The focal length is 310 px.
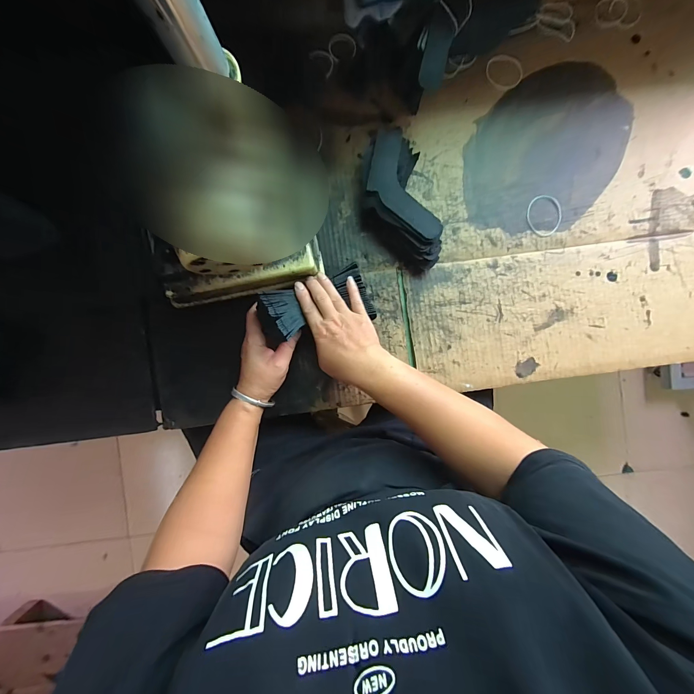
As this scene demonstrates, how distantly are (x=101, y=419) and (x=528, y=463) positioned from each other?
2.382ft

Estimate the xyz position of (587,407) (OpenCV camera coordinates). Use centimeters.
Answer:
(95.8, 24.0, 121.7)

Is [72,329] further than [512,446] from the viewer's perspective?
Yes

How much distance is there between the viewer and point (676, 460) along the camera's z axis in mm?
1255

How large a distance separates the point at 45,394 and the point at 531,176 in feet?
2.794

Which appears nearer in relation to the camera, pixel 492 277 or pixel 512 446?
pixel 512 446

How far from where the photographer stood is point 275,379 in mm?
394

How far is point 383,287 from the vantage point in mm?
461

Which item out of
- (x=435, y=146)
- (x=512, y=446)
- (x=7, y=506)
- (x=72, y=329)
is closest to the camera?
(x=512, y=446)

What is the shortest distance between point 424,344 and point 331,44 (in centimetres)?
46.0

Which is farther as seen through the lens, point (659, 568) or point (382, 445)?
point (382, 445)

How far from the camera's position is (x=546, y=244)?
467mm

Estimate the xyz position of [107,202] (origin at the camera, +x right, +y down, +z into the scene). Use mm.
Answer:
(-408, -246, 520)

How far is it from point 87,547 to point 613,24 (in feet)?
6.730

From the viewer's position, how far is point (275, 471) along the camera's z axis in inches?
17.41

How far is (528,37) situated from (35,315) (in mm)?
859

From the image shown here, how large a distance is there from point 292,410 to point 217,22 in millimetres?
541

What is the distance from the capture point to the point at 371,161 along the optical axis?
16.27 inches

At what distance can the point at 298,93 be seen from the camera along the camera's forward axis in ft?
1.497

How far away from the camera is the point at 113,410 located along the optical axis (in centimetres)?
62.1

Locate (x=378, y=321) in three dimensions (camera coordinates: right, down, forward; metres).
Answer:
(0.047, -0.039, 0.462)

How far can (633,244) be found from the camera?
46.7 cm

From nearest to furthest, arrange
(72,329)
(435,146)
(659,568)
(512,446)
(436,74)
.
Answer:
(659,568)
(512,446)
(436,74)
(435,146)
(72,329)
